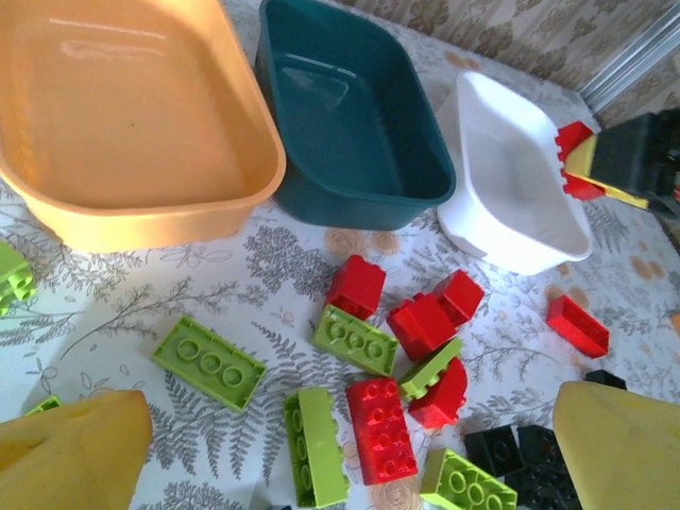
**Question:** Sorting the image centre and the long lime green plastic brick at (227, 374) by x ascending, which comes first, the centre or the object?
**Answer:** the object

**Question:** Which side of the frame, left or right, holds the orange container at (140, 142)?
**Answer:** left

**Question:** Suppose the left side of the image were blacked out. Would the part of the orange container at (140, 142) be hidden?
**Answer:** yes

